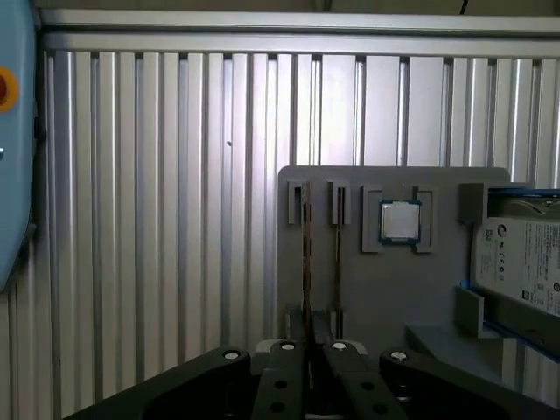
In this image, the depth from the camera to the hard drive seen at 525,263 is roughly 24 cm.
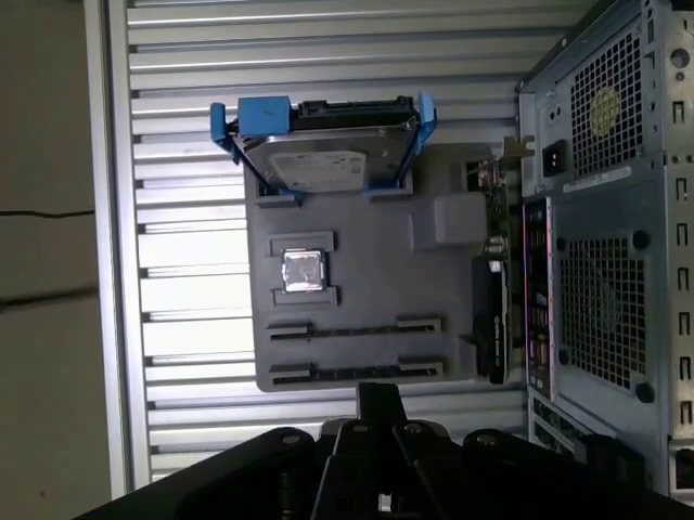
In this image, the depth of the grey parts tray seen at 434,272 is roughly 37 cm.
